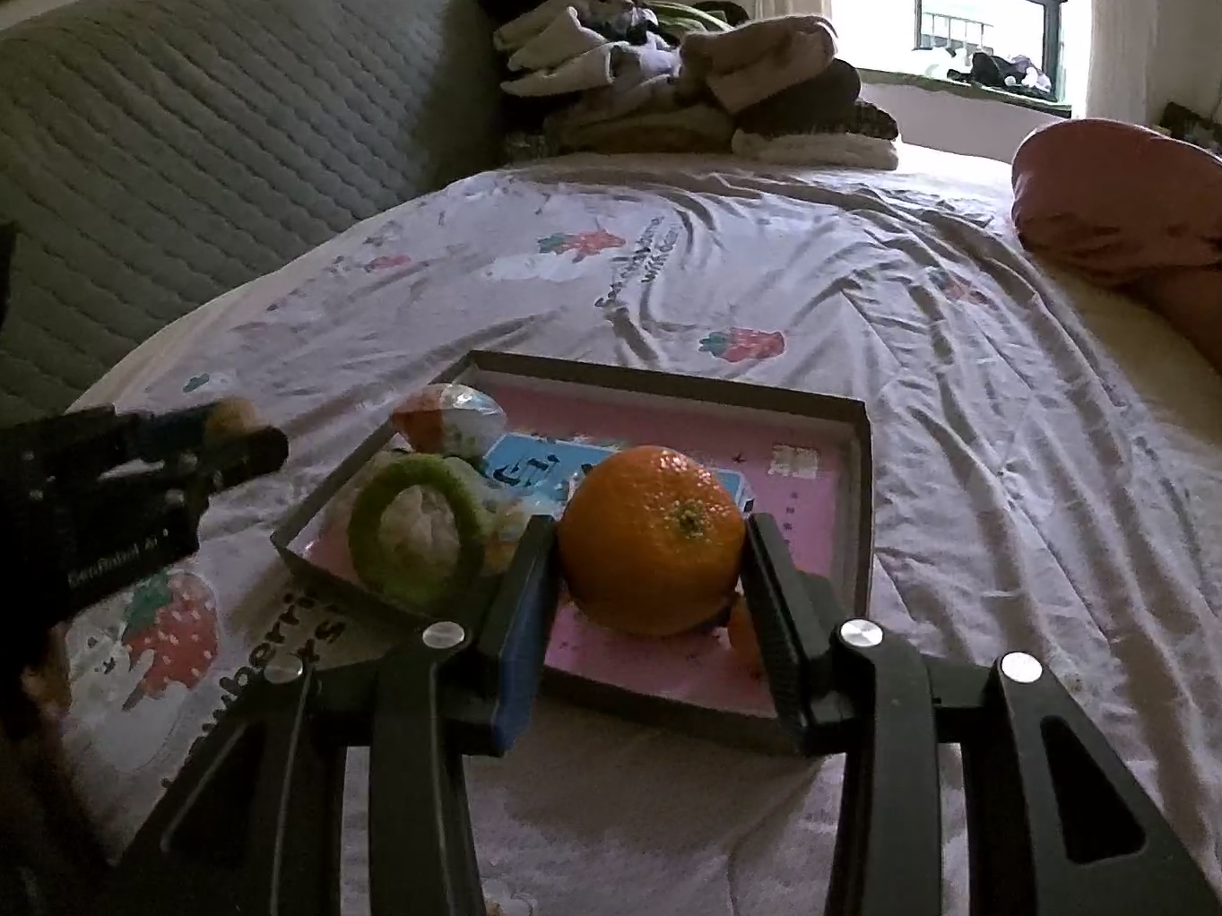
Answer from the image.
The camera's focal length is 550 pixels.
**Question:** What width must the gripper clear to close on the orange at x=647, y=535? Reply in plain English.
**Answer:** Looks like 1.4 inches.

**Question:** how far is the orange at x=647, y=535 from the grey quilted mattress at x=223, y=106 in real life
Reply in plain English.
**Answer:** Somewhere around 38.4 inches.

